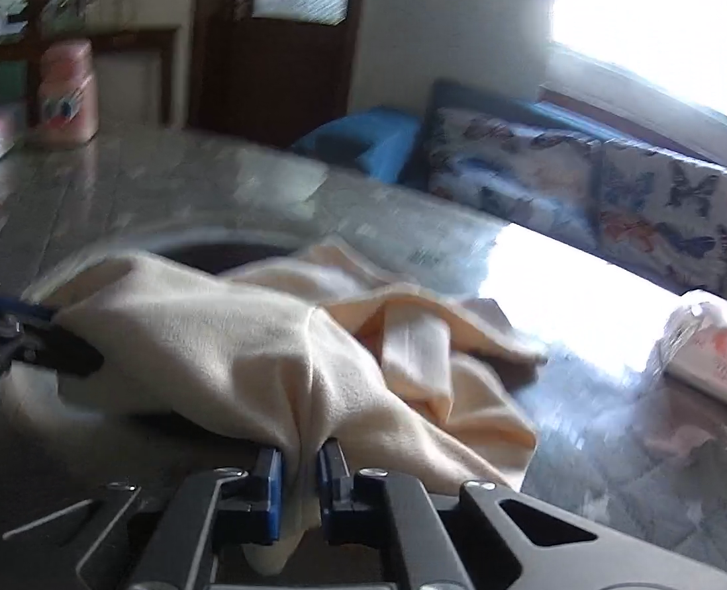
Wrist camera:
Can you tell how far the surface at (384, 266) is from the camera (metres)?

Approximately 0.423 metres.

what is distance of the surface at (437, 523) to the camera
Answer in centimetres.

Approximately 7.5 centimetres.

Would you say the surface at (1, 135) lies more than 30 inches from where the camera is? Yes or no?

No.

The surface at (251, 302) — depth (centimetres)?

Approximately 16.7 centimetres.

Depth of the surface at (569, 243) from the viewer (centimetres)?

Approximately 152.3 centimetres.

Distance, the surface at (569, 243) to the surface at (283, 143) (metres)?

Approximately 1.426 metres.

